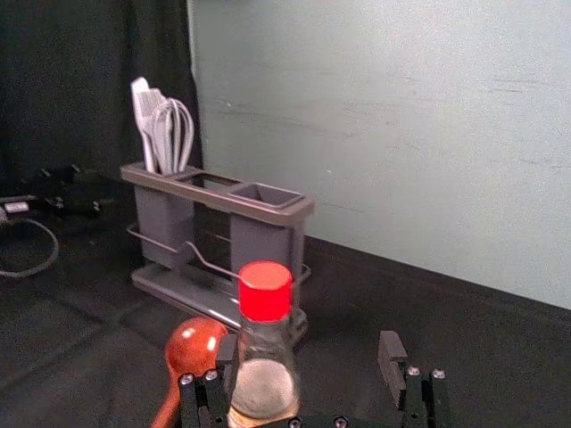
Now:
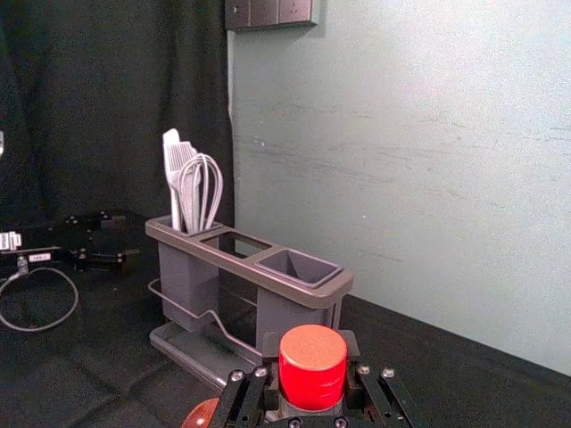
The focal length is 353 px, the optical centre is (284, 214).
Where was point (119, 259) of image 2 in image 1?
[96, 207]
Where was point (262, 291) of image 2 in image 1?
[234, 216]
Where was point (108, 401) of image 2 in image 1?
[98, 330]
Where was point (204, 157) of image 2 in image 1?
[175, 102]
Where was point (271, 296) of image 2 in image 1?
[243, 220]
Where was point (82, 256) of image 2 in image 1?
[59, 205]
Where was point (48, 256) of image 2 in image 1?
[25, 206]
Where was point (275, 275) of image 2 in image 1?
[245, 200]
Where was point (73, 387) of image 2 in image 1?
[63, 322]
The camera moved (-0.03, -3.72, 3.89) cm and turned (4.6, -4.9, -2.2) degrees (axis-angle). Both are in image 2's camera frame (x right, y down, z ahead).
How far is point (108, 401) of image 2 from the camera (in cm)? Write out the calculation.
In image 1: (98, 330)
Lens distortion: small
Corrected for the turn = (98, 330) rotated by (-4.6, 4.9, 2.2) degrees = (126, 350)
Disparity in y = 350 - 401 = -51 px
Pixels from centre = 350 - 214 = 136 px
Depth = (focal length · move down - pixels from centre · move ahead) / disparity = (353 · (-3.72) - 136 · 3.89) / (-51) = (-1313.16 - 529.04) / (-51) = -1842.2 / (-51) = 36.1 cm
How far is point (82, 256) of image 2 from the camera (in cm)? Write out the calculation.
In image 1: (59, 205)
Lens distortion: small
Corrected for the turn = (59, 205) rotated by (-4.6, 4.9, 2.2) degrees = (99, 225)
Disparity in y = 225 - 256 = -31 px
Pixels from centre = 225 - 214 = 11 px
Depth = (focal length · move down - pixels from centre · move ahead) / disparity = (353 · (-3.72) - 11 · 3.89) / (-31) = (-1313.16 - 42.79) / (-31) = -1355.95 / (-31) = 43.7 cm
